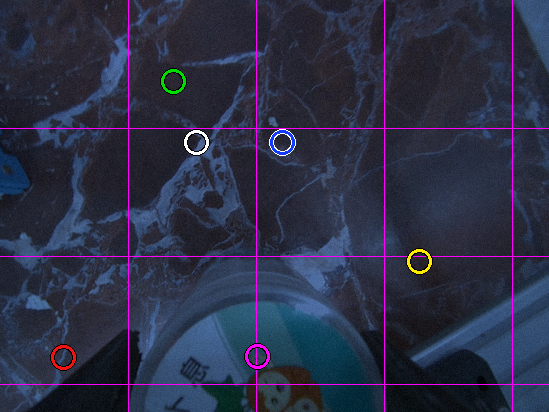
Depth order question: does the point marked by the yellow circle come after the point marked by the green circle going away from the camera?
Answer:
Yes
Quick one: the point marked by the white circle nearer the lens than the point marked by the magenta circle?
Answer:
No
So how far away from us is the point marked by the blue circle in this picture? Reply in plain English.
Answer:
Estimated at 16.6 cm.
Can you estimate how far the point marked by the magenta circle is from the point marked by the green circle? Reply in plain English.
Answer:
Straight line: 16.5 cm.
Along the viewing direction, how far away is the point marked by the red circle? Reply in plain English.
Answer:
Its depth is about 13.9 cm.
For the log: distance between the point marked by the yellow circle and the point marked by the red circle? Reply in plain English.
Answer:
About 25.5 cm.
